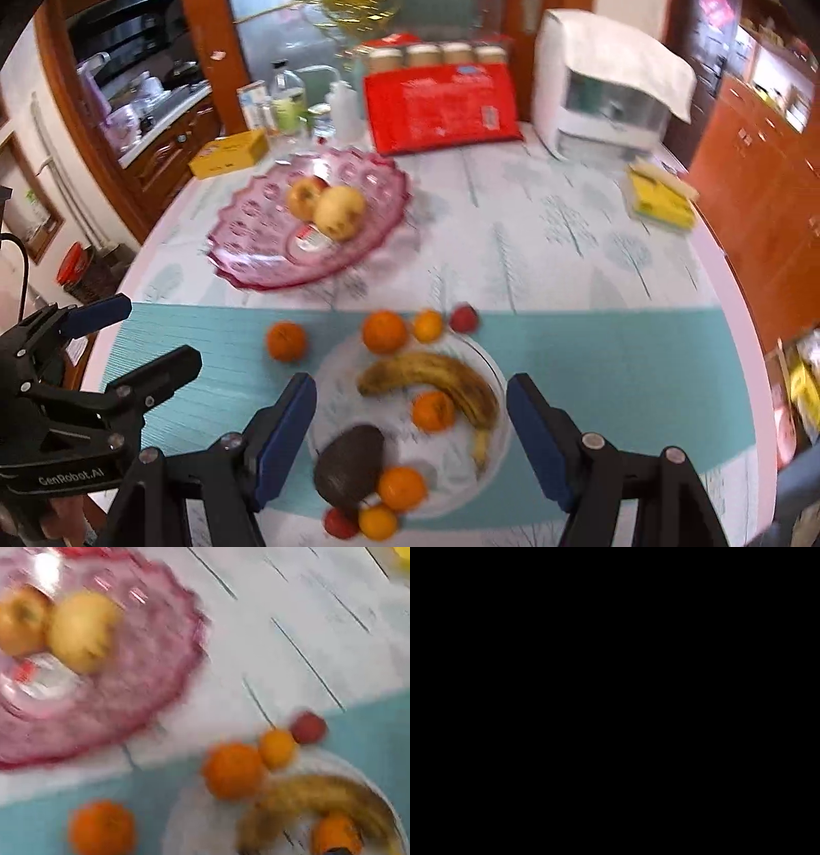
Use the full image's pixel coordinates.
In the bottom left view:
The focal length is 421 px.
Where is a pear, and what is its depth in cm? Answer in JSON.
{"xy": [83, 630], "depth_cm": 34.0}
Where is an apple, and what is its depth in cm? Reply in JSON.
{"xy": [17, 620], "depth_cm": 35.2}
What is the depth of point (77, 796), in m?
0.319
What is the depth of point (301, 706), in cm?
37.7
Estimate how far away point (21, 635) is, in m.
0.356
